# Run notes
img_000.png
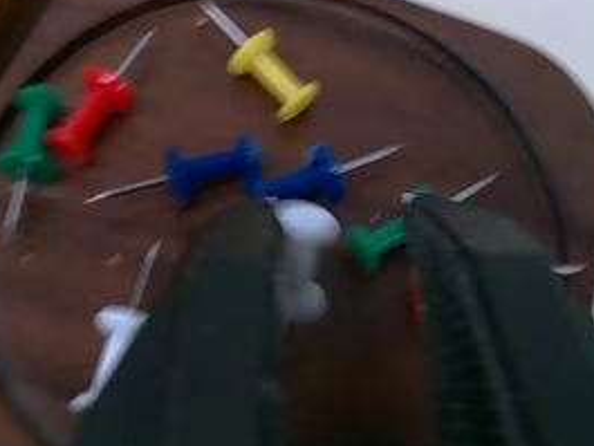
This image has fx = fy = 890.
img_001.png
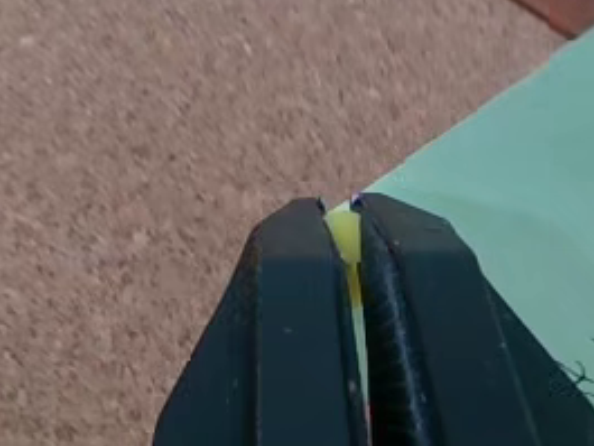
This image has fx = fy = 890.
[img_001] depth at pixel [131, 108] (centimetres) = 18.9
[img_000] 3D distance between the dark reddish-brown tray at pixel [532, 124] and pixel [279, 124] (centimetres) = 4.0
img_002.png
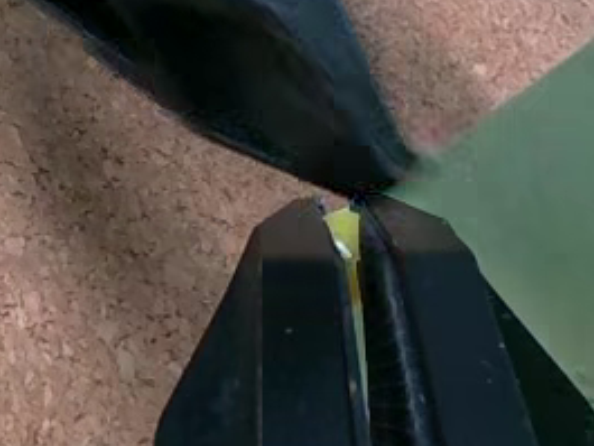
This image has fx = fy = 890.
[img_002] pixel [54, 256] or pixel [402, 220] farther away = pixel [54, 256]
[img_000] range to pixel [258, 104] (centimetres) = 13.5
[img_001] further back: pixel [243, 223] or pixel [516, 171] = pixel [243, 223]
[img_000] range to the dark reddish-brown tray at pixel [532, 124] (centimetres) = 13.8
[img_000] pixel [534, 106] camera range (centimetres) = 14.0
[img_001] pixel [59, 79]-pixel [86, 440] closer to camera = pixel [86, 440]
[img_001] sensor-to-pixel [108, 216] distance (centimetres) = 17.3
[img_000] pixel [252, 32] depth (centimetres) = 14.0
